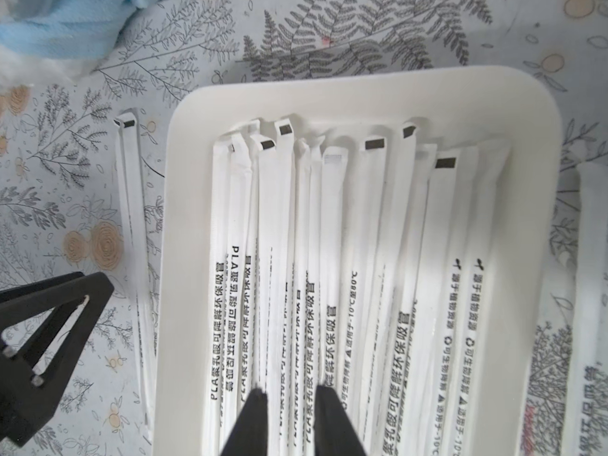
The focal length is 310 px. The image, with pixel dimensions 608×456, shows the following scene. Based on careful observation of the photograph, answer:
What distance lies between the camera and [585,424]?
15.3 centimetres

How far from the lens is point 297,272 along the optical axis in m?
0.192

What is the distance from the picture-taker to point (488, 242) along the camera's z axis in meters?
0.157

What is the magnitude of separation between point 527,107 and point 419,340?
11.1cm

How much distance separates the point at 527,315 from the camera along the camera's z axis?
13.7 cm

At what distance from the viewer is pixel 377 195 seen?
0.175 metres

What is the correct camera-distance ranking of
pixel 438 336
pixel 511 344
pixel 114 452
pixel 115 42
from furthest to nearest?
pixel 114 452 → pixel 115 42 → pixel 438 336 → pixel 511 344

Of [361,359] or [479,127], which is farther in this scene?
[361,359]

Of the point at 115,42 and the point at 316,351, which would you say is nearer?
the point at 316,351

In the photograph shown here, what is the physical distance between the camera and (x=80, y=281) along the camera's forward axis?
0.646ft

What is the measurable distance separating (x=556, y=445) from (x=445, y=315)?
0.075 m

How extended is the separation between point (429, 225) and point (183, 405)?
0.617 ft

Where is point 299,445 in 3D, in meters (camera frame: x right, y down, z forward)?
(-0.003, 0.122, 0.191)

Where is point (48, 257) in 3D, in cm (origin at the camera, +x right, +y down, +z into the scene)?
(-24.1, 2.6, 28.7)

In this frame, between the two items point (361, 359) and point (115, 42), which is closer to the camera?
point (361, 359)

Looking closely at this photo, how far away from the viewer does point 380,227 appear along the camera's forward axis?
0.575ft

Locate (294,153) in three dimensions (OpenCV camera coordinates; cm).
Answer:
(-0.6, -4.2, 18.9)

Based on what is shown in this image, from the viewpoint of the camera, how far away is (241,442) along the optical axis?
0.231 ft

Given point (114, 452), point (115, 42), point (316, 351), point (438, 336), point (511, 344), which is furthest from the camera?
point (114, 452)

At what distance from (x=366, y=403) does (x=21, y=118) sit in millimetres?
383

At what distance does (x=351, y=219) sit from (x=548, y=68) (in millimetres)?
113

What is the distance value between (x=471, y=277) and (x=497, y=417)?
60mm

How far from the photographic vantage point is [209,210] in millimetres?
212
